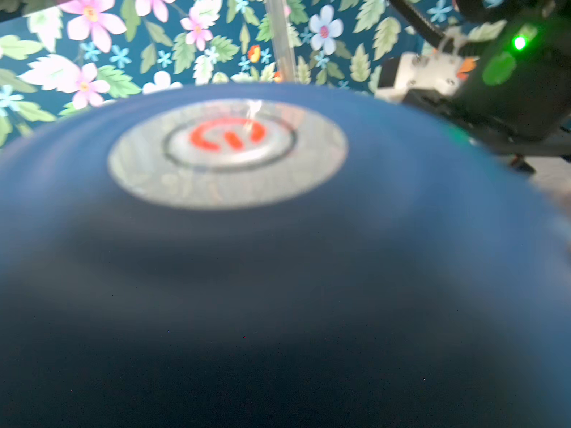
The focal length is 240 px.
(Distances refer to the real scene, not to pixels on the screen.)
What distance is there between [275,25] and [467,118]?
2.013 feet

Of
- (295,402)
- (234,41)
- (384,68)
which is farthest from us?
(234,41)

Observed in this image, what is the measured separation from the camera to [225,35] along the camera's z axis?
21.30 inches

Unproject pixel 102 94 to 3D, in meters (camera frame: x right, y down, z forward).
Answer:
(-0.342, -0.209, 0.410)

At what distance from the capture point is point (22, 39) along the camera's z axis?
1.060 ft

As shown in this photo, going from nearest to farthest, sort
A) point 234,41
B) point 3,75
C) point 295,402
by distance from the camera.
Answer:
point 295,402 → point 3,75 → point 234,41

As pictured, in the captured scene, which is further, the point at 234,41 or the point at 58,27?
the point at 234,41

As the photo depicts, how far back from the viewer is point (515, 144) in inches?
6.43

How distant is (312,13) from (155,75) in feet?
1.294

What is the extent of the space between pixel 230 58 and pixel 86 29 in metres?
0.285

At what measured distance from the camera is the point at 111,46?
1.315 feet

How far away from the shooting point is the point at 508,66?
0.476 ft

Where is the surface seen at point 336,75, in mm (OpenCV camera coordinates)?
(123, -329, 641)

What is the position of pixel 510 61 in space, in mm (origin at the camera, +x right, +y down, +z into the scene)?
(115, -74, 144)

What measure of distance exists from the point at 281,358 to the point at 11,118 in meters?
0.553

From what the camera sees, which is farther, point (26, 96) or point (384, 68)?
point (26, 96)

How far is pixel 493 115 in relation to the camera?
0.515ft

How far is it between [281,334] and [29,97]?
549 millimetres

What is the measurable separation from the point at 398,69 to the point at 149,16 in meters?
0.467

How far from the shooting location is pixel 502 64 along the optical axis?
0.481 ft

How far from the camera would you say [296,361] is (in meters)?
0.050

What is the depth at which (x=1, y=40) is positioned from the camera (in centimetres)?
30.9
